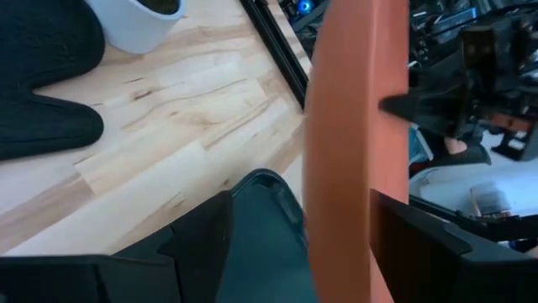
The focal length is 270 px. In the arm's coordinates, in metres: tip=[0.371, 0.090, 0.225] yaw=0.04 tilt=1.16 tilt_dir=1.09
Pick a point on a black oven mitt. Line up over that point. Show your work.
Black oven mitt: at (42, 125)
Spot straight below the gripper: (296, 202)
Error right in the picture: about -0.078 m
Error up in the picture: about 0.106 m
Picture right, in the arm's axes = (cos(yaw), sin(yaw)) = (cos(0.04), sin(0.04)) = (0.999, 0.040)
Picture up, in the arm's axes = (-sin(yaw), cos(yaw)) = (-0.040, 0.999)
Move = error right * picture right + error up * picture up = -0.078 * (0.999, 0.040) + 0.106 * (-0.040, 0.999) = (-0.082, 0.103) m
New position = tip + move = (0.371, 0.090) + (-0.082, 0.103) = (0.289, 0.193) m
Length of the move = sqrt((-0.082)^2 + 0.103^2) = 0.132 m
Lined up to begin with (within 0.02 m)? 0.132 >= 0.02, so no
